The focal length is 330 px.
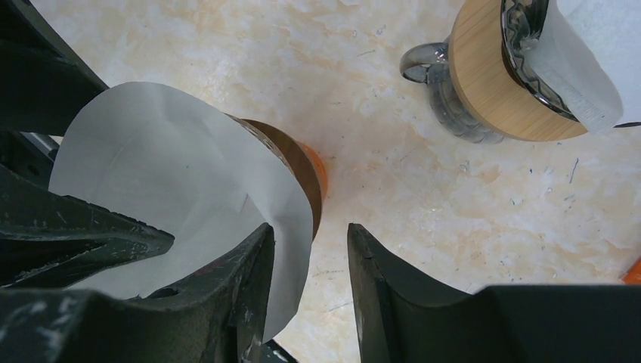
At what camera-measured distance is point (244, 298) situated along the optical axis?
8.6 cm

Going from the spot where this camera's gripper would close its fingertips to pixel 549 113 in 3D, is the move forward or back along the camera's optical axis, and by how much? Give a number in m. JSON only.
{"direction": "forward", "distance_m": 0.056}

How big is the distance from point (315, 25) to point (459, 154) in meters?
0.189

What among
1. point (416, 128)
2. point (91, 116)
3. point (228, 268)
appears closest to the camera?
point (228, 268)

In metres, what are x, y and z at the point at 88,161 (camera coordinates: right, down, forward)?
(-0.097, -0.009, 0.135)

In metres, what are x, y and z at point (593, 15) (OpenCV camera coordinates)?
(0.105, -0.064, 0.124)

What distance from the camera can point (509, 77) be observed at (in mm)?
205

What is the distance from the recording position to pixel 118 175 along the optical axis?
14.2 cm

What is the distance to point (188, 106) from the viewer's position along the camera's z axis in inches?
4.77

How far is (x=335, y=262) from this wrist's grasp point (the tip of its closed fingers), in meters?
0.199

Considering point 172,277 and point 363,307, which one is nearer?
point 363,307

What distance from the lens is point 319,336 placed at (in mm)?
345

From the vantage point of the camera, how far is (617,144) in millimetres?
302

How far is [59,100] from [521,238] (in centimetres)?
36.8

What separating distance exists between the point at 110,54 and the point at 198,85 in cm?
10.2

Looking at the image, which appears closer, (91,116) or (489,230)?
(91,116)

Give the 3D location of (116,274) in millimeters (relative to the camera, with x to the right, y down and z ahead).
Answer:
(-94, 42, 149)

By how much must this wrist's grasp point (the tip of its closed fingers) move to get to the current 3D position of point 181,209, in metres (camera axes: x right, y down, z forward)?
(-0.062, -0.008, 0.004)

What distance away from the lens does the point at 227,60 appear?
0.330m

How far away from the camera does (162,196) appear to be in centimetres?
15.0

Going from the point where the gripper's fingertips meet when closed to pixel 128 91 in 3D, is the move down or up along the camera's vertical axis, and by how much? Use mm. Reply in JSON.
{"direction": "up", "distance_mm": 55}

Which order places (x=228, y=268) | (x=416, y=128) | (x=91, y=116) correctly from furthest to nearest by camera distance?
(x=416, y=128) → (x=91, y=116) → (x=228, y=268)

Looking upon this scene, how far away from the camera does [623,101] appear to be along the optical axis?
126 mm

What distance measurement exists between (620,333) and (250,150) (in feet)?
0.374

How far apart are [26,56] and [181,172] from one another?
0.068m

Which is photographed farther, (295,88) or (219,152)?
(295,88)

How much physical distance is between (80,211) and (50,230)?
0.015 metres
